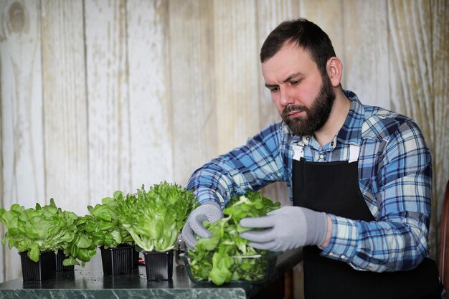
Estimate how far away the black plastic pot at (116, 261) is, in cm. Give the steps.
Opposite edges: (101, 260), (132, 260)
Physical span ≈ 7.2 cm
Span in the image = 132 − 101 = 31 px
Focal length ≈ 1120 px
Depth = focal length × physical span ÷ span in the image = 1120 × 7.2 ÷ 31 = 260.1 cm
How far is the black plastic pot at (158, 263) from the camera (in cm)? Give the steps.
Opposite edges: (158, 251), (158, 281)
Physical span ≈ 6.4 cm
Span in the image = 281 − 251 = 30 px
Depth = focal length × physical span ÷ span in the image = 1120 × 6.4 ÷ 30 = 238.9 cm
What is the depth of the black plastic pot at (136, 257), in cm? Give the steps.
Opposite edges: (134, 246), (134, 268)
Physical span ≈ 5.2 cm
Span in the image = 268 − 246 = 22 px
Depth = focal length × physical span ÷ span in the image = 1120 × 5.2 ÷ 22 = 264.7 cm
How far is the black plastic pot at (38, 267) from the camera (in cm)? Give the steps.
Opposite edges: (21, 266), (55, 266)
Physical span ≈ 7.7 cm
Span in the image = 55 − 21 = 34 px
Depth = focal length × physical span ÷ span in the image = 1120 × 7.7 ÷ 34 = 253.6 cm
